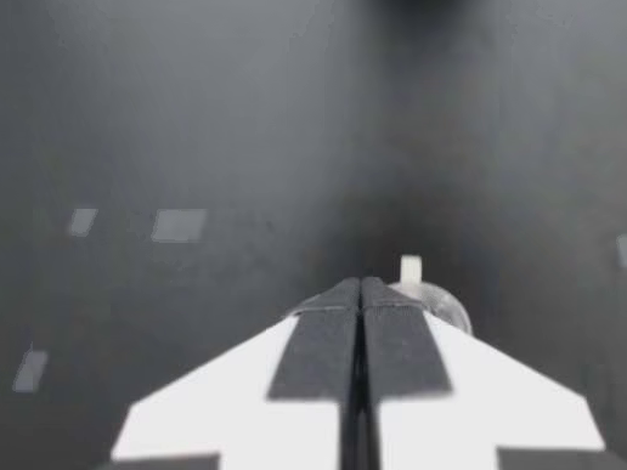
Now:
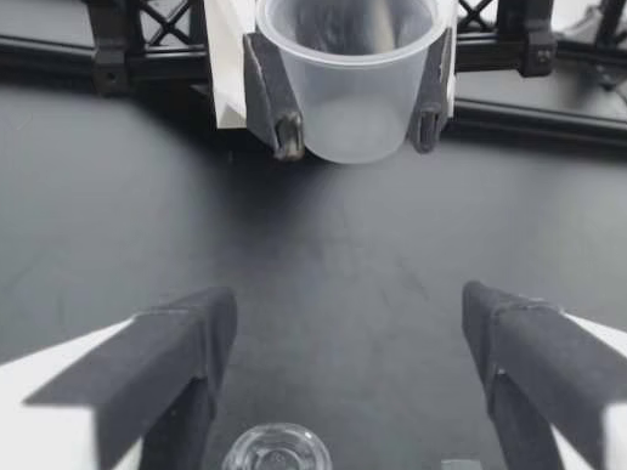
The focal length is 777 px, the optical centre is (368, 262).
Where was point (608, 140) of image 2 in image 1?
out of view
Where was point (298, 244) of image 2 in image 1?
[468, 31]
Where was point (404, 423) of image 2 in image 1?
[579, 203]
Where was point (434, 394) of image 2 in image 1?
[609, 175]
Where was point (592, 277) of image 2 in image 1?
out of view
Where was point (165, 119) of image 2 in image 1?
out of view
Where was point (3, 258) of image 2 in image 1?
[194, 58]
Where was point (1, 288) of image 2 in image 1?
[198, 87]
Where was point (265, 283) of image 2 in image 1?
[438, 72]
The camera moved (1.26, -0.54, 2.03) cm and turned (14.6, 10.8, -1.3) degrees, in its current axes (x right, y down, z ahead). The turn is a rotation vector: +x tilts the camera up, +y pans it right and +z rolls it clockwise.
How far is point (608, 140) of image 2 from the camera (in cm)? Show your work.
In image 1: out of view, so can't triangulate
Depth by eye ≈ 60.9 cm
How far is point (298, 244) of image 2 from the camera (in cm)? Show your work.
In image 1: (468, 31)
Lens distortion: small
Corrected for the turn = (468, 31) rotated by (-14.6, -10.8, 1.3) degrees = (322, 237)
Shift in x = 322 - 298 = 24 px
Pixels from centre = 322 - 368 = -46 px
Depth = (focal length · move right - pixels from centre · move ahead) / shift = (777 · 1.26 - (-46) · 2.03) / 24 = (979.02 - (-93.38)) / 24 = 1072.4 / 24 = 44.7 cm
